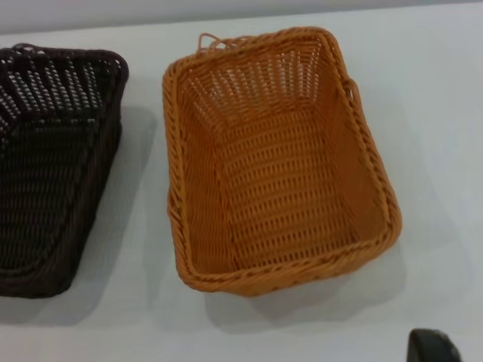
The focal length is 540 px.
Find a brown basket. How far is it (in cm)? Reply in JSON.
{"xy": [277, 161], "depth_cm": 59.4}
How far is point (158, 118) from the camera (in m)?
0.664
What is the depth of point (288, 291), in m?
0.519
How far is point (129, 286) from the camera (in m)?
0.547
